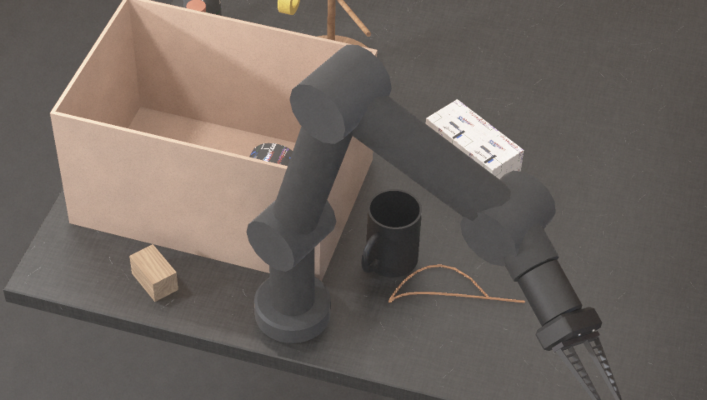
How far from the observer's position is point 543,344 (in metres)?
1.733

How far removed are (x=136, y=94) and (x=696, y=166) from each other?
86.0 centimetres

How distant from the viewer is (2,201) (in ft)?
10.651

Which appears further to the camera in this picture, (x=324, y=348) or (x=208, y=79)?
(x=208, y=79)

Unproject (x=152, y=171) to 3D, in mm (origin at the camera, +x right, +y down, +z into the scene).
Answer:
(-272, -39, 2033)

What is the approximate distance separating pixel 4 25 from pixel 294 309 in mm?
1889

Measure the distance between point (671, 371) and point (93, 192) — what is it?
830 mm

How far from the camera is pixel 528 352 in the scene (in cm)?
203.0

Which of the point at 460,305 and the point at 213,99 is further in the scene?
the point at 213,99

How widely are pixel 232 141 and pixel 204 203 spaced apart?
25.8cm

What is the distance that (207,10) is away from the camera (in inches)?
94.32

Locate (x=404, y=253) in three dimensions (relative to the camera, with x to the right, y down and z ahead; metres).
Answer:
(0.071, 0.075, 2.083)

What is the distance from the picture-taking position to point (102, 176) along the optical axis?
207.3cm

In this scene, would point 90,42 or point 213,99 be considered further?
point 90,42

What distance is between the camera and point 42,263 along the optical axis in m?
2.119

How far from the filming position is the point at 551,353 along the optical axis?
202.9 centimetres

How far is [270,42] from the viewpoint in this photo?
84.87 inches
